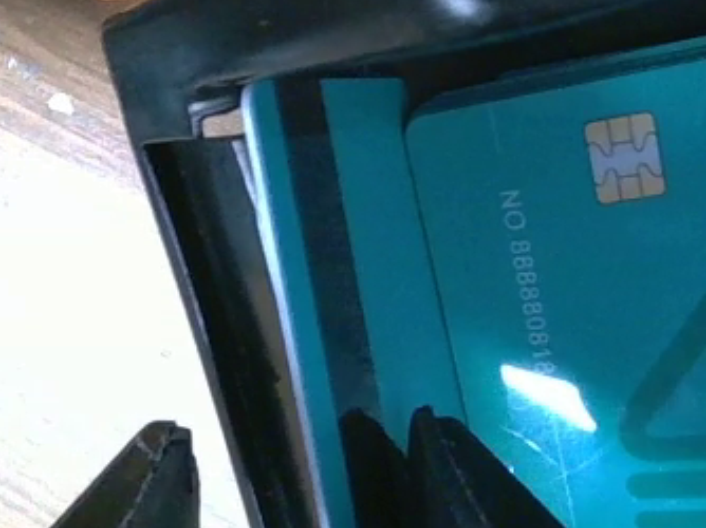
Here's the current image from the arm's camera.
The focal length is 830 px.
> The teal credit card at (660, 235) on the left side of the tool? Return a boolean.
False
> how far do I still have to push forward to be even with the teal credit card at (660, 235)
1.8 cm
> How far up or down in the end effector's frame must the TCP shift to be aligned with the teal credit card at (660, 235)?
Up: 2.0 cm
